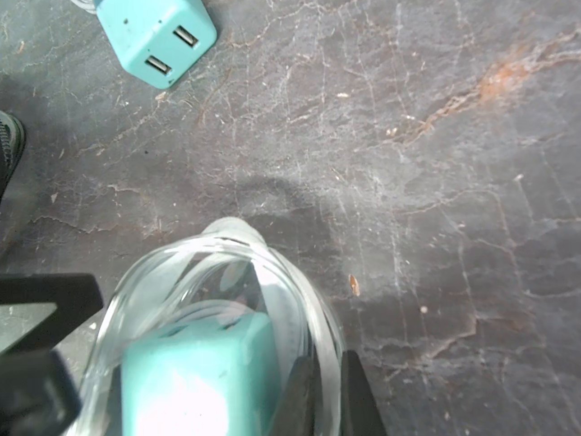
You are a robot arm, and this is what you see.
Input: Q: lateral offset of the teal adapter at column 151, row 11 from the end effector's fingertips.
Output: Close to 0.072 metres left.
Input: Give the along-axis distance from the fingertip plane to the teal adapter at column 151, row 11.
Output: Estimated 0.083 metres.
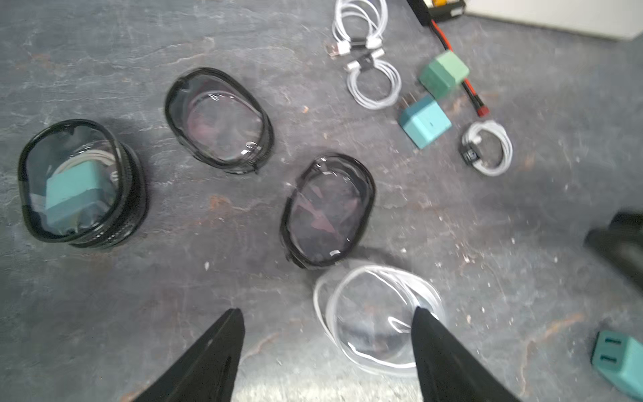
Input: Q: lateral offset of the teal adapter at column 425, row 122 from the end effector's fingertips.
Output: Close to 0.115 metres right.
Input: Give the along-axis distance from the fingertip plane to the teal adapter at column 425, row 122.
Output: Estimated 0.201 metres.
